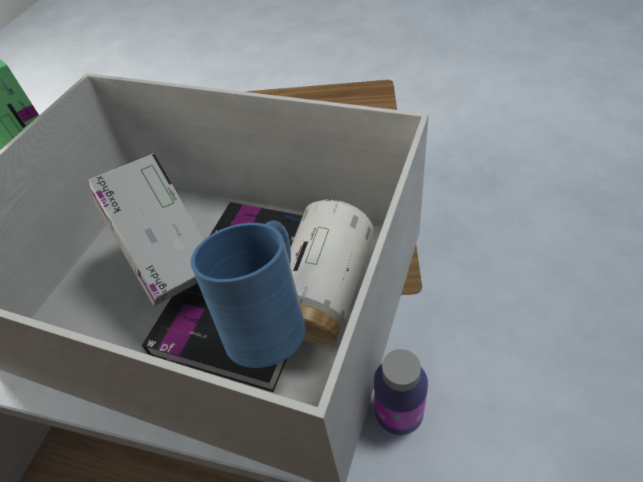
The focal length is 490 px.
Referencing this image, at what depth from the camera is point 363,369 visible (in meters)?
0.40

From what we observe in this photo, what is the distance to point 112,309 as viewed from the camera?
0.56 m

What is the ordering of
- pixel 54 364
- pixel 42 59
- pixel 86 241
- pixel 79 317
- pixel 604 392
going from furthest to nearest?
pixel 42 59, pixel 86 241, pixel 79 317, pixel 604 392, pixel 54 364

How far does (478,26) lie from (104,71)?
69.0 centimetres

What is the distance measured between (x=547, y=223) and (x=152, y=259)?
1.451 ft

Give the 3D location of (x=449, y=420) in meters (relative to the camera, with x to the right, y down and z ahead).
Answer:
(0.116, 0.162, 0.447)

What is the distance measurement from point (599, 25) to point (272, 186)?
660 millimetres

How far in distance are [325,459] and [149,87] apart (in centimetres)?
43.1

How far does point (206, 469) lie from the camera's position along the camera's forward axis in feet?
4.17

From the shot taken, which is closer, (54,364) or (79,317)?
(54,364)

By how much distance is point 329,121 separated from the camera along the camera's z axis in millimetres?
503

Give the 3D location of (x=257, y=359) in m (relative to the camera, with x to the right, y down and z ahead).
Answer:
(-0.050, 0.092, 0.384)

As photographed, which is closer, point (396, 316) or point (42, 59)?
point (396, 316)

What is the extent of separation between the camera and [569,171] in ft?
2.07

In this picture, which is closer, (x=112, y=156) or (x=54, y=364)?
(x=54, y=364)

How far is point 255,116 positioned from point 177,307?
0.22 metres

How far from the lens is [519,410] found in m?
0.45

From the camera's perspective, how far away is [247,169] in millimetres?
602

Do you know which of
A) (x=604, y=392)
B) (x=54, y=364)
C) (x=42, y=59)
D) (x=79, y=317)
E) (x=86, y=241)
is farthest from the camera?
(x=42, y=59)

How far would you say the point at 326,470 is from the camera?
379 millimetres

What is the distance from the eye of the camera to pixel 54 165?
0.55m

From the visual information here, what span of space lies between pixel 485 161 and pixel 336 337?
34.9 centimetres

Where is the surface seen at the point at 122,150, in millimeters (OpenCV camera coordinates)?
(-263, -119, 652)
